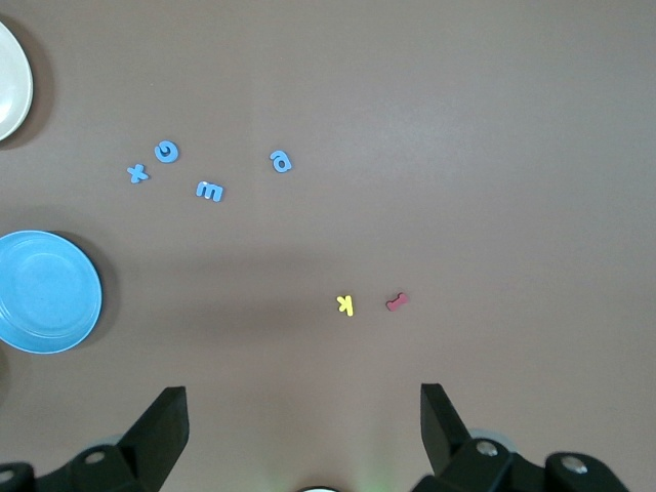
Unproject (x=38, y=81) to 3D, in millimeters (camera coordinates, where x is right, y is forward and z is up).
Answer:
(-440, 593, 251)

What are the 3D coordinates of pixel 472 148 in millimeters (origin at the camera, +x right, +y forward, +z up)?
(214, 597, 150)

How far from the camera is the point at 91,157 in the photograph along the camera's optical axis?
0.61 metres

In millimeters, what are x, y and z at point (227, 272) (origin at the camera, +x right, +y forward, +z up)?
(-164, 631, -39)

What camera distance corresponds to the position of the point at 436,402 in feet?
0.43

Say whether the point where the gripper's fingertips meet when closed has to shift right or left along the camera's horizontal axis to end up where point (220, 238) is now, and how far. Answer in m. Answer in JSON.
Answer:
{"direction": "left", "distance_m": 0.161}

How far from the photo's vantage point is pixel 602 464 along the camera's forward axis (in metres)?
0.10

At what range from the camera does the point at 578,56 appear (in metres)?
0.57

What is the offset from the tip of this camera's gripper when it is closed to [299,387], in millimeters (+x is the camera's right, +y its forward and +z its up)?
(-40, 495, -174)

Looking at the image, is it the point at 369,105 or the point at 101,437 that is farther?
the point at 101,437

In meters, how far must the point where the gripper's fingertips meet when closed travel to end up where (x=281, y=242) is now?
0.47

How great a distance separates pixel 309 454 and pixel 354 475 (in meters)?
0.09

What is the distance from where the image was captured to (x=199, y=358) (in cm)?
65.4

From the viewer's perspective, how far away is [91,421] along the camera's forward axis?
2.210 feet

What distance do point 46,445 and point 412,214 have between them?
73.6 centimetres

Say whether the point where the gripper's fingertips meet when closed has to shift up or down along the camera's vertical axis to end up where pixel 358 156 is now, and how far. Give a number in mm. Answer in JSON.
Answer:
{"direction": "up", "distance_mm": 198}

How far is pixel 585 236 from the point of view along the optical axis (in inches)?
24.18

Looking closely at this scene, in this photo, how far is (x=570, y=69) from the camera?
578mm

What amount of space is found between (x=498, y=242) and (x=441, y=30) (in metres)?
0.33

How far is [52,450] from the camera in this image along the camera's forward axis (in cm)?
68.3

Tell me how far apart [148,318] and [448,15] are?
2.148ft

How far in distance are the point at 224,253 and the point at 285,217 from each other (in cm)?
11.2

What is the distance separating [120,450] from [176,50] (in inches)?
24.06

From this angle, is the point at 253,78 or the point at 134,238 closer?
the point at 253,78
